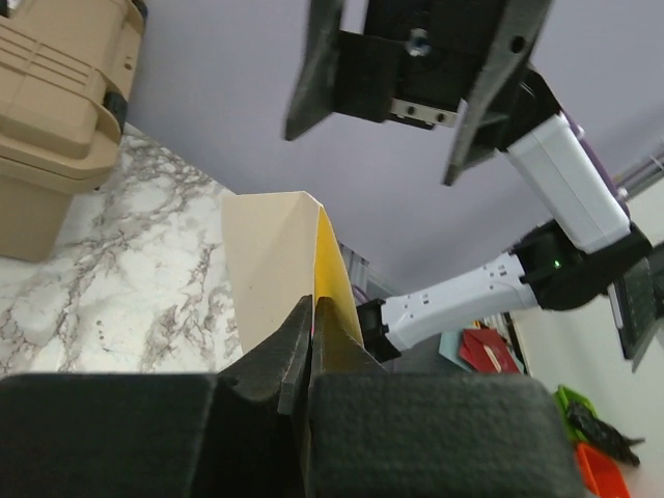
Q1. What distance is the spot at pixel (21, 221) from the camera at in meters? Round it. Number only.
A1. 0.42

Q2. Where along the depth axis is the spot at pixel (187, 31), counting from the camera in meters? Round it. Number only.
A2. 0.67

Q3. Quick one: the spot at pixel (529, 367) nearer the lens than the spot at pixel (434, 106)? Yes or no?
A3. No.

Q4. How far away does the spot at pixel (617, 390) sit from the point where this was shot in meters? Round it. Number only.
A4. 2.14

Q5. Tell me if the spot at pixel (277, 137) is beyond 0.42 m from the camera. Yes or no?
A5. Yes.

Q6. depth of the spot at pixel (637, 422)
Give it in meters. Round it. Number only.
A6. 2.00

